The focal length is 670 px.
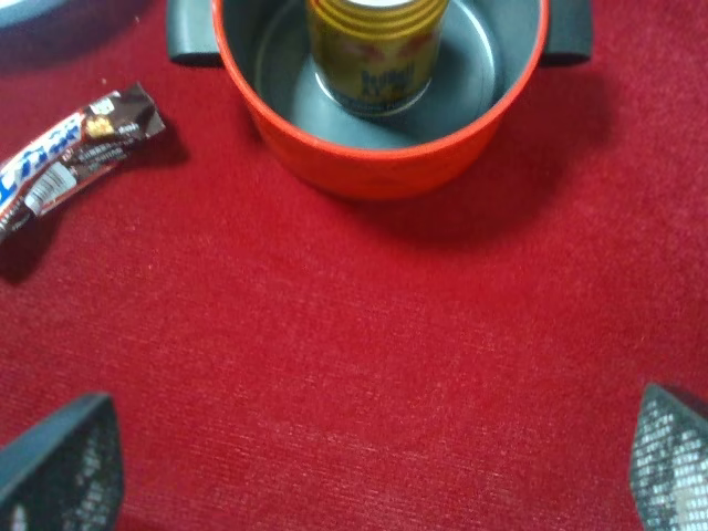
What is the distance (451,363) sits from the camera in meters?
0.329

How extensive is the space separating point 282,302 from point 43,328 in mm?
116

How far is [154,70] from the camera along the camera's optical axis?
362mm

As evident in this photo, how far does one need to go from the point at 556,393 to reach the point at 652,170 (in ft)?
0.414

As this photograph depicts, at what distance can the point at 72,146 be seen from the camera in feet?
1.088

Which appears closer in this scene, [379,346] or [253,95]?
[253,95]

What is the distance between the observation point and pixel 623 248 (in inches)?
13.46

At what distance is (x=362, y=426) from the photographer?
32.2 cm

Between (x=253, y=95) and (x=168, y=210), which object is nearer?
(x=253, y=95)

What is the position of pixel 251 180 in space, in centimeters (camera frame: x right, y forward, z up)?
(-5.4, 34.9, 4.5)

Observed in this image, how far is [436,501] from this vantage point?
1.031 feet

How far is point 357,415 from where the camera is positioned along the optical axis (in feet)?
1.060

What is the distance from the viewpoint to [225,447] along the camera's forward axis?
32.0cm

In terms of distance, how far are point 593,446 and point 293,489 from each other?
0.467 ft

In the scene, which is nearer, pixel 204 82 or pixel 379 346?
pixel 379 346

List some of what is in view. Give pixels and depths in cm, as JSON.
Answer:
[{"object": "pot", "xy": [365, 166], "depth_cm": 28.8}, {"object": "can", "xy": [374, 53], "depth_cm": 29.4}]

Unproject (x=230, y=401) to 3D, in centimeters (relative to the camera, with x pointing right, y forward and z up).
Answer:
(-6.0, 32.4, -6.4)

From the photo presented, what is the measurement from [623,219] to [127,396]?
0.854 feet
